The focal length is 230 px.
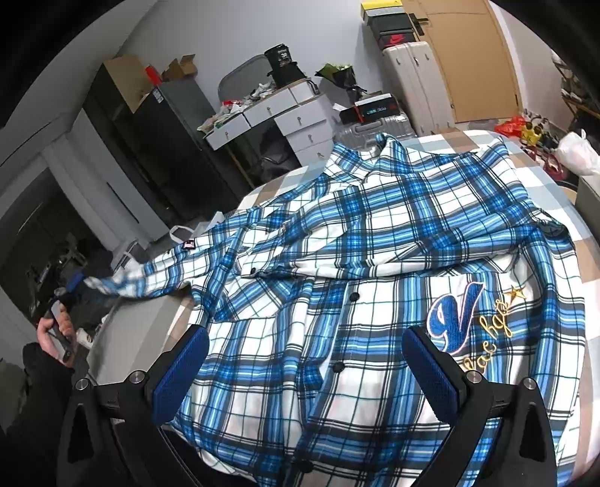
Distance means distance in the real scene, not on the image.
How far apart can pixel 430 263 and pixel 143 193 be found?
2.833m

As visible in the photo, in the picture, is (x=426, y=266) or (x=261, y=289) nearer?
(x=426, y=266)

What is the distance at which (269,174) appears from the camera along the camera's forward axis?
67.39 inches

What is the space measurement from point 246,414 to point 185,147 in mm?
1926

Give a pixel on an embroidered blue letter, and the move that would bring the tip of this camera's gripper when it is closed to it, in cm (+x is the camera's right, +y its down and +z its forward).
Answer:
[452,318], offset (13.8, 2.0, 5.4)

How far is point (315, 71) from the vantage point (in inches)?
51.87

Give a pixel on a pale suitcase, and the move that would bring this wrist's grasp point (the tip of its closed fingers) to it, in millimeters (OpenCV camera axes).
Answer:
(416, 82), offset (617, -1023, 776)

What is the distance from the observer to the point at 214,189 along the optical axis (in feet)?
5.987

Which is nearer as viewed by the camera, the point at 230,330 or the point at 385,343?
the point at 385,343

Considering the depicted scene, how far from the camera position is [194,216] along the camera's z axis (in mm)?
2174

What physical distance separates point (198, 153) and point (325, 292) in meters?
1.774

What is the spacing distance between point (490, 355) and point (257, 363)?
9.52 inches

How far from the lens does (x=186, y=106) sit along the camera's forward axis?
1.367 m

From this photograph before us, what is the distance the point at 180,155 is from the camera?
5.256ft

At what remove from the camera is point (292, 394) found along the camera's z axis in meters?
0.182

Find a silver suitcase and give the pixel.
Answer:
(375,129)

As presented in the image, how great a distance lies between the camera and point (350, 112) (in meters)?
1.104

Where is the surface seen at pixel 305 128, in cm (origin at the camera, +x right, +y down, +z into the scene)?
(-0.1, -84.4, 133.2)

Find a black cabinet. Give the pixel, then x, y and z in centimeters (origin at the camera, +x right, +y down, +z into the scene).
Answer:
[158, 150], at (-131.5, -96.9, 158.9)

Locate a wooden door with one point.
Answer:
(476,56)

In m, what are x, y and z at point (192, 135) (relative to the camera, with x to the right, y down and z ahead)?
(-0.872, -0.947, 1.442)

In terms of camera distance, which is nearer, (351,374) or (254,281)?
(351,374)

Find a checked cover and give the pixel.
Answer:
(530, 167)
